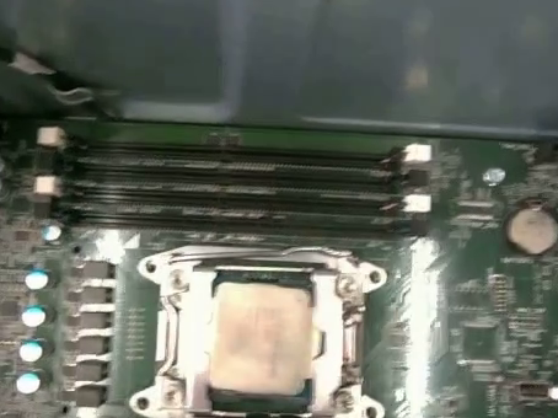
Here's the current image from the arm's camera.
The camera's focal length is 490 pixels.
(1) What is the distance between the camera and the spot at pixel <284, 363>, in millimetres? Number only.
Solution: 191
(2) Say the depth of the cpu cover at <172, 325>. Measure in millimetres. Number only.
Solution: 192
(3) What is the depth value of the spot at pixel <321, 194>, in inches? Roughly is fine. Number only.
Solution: 8
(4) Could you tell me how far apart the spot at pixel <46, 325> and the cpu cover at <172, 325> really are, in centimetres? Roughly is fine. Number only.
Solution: 5
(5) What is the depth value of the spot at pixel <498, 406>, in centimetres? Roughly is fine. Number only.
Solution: 20
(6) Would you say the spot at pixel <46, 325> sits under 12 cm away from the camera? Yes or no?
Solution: no
